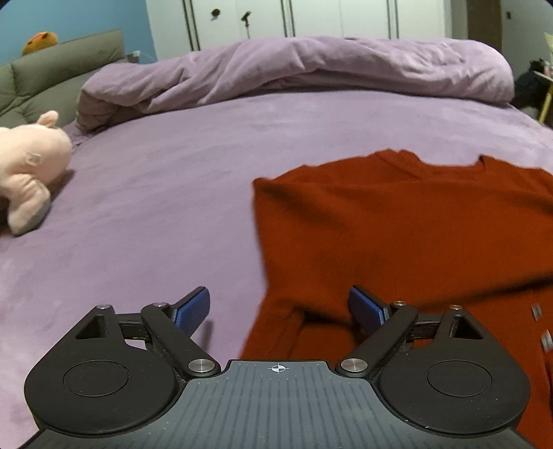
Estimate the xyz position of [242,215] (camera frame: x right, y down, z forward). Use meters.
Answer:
(-0.034, -0.013, 0.254)

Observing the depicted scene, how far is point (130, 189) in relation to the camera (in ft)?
1.112

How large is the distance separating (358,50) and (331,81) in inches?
4.88

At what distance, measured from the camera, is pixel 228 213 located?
0.258m

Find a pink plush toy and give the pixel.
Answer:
(29, 166)

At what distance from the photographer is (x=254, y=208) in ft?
0.824

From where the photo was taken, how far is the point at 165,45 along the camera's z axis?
1668 millimetres

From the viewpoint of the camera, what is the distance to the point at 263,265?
0.200 metres

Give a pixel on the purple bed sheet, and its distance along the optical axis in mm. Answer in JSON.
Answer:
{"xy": [155, 207], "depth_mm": 288}

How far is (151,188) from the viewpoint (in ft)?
1.081

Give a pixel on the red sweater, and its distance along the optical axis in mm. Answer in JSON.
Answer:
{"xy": [397, 235], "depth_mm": 184}

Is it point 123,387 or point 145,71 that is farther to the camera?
point 145,71

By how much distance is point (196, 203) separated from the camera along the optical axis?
28.1 cm

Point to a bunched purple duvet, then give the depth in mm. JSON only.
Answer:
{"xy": [311, 69], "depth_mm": 610}

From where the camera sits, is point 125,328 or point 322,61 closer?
point 125,328

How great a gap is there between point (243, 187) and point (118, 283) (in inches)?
6.70

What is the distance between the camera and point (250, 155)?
14.04 inches

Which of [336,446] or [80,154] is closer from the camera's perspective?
[336,446]

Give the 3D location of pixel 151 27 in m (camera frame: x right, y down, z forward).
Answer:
(-1.095, -1.749, 1.545)

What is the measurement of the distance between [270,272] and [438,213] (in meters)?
0.154

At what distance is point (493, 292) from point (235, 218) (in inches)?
9.19
